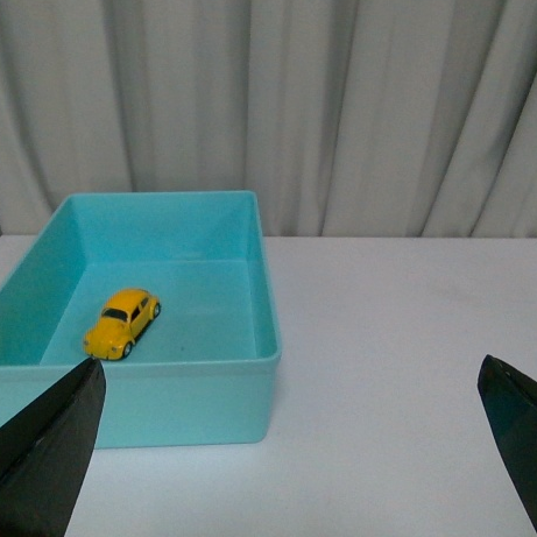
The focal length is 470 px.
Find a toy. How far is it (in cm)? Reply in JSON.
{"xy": [128, 312], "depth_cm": 46.6}
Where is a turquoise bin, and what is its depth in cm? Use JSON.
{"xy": [213, 254], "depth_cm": 63.2}
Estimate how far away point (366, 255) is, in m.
0.68
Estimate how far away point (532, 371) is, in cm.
46.9
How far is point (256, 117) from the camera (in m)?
0.58
